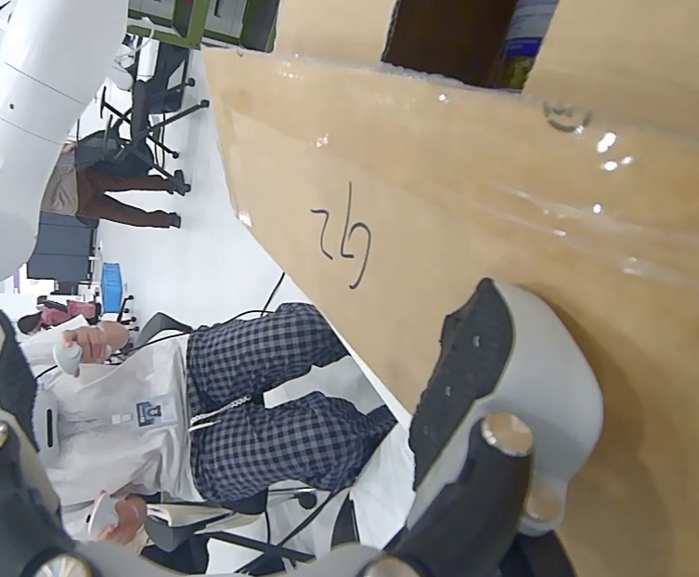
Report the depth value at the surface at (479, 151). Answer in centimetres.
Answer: 10 centimetres from the camera.
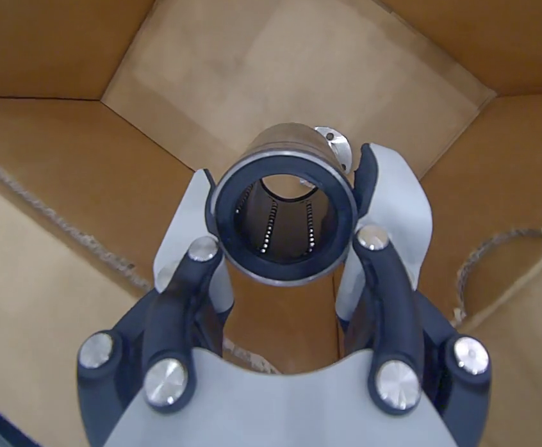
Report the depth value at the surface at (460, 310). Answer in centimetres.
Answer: 15 centimetres from the camera.
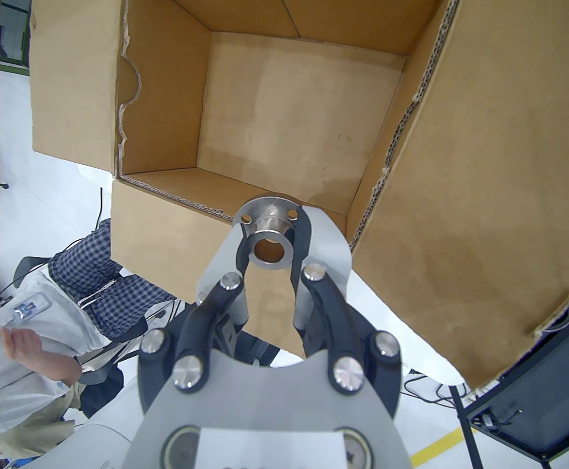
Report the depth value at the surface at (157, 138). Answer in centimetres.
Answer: 30 centimetres from the camera.
